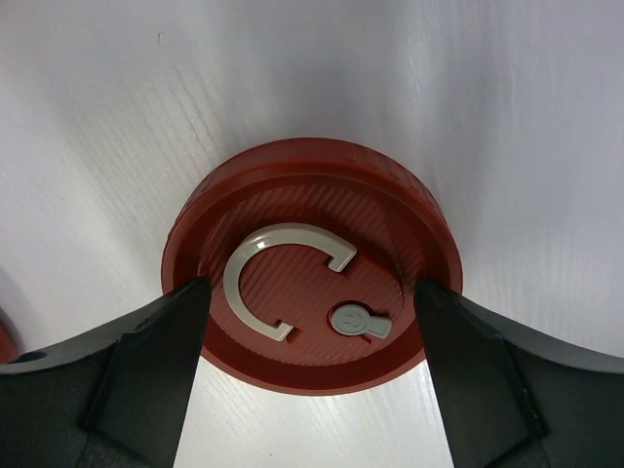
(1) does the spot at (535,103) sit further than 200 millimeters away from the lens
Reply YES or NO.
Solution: NO
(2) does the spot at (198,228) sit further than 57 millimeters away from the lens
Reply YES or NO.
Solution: YES
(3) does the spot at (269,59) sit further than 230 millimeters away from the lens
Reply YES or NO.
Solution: NO
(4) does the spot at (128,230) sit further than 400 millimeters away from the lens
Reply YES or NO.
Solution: NO
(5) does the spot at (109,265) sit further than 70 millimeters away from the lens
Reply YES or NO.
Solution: YES
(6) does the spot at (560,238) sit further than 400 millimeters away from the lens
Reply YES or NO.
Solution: NO
